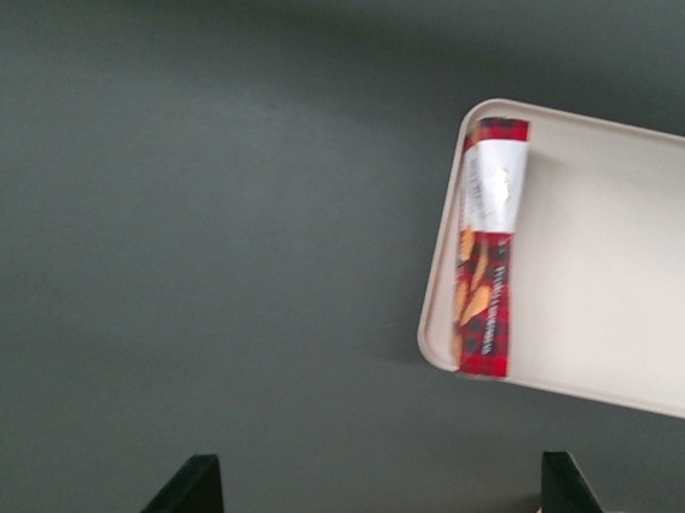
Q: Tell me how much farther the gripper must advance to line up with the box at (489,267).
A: roughly 282 millimetres
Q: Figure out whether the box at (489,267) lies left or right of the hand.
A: right
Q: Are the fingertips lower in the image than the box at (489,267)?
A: yes
